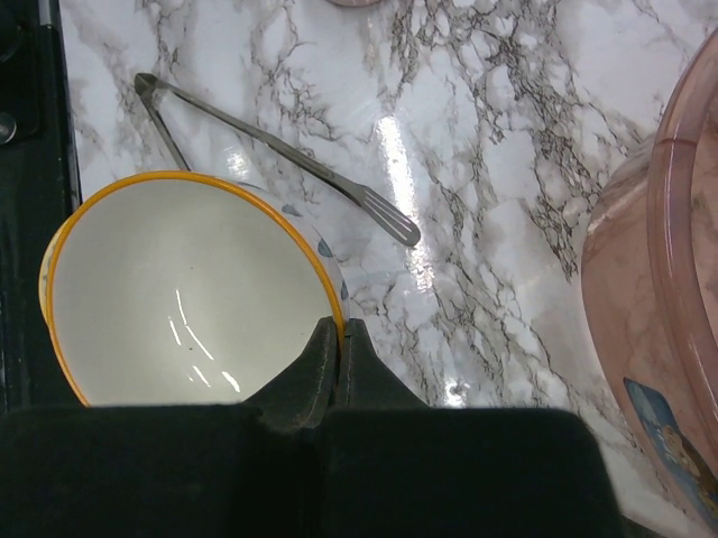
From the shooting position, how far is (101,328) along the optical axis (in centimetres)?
17.0

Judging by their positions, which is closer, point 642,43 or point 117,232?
point 117,232

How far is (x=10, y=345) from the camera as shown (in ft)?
1.188

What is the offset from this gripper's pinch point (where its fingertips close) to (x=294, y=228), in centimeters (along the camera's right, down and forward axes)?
(-1.5, -3.3, -1.3)

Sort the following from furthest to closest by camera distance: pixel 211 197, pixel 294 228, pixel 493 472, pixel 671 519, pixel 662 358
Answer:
pixel 671 519 → pixel 662 358 → pixel 211 197 → pixel 294 228 → pixel 493 472

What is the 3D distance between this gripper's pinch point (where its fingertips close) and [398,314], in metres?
0.195

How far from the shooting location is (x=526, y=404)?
324 mm

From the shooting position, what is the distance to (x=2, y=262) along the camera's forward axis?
0.372 metres

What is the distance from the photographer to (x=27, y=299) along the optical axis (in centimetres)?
36.7

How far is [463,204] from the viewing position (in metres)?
0.348

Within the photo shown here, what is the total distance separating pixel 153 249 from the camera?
17.3 centimetres

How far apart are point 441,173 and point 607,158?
0.429 feet

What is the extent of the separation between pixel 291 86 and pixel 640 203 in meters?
0.279

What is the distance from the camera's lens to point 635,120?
347mm

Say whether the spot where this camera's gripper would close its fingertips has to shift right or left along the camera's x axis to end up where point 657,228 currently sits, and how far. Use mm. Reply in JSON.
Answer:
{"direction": "right", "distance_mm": 130}

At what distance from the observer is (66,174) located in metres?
0.381

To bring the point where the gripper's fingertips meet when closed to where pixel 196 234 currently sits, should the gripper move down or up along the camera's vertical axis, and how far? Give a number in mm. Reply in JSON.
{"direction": "up", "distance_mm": 34}

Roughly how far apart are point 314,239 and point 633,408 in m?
0.250

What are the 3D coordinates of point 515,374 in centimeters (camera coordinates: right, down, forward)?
(11.4, 7.7, 32.7)

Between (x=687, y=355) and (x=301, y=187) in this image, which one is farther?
(x=301, y=187)

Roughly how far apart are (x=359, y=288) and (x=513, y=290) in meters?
0.118

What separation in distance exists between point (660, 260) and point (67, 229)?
227mm

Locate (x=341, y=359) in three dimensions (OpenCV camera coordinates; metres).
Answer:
(-0.005, 0.022, 0.108)

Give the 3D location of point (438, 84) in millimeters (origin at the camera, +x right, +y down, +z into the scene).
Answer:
(63, -155, 364)

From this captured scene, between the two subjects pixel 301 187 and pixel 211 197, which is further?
pixel 301 187

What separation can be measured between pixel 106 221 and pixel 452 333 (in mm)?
250

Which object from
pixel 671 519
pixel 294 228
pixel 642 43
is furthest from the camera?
pixel 642 43
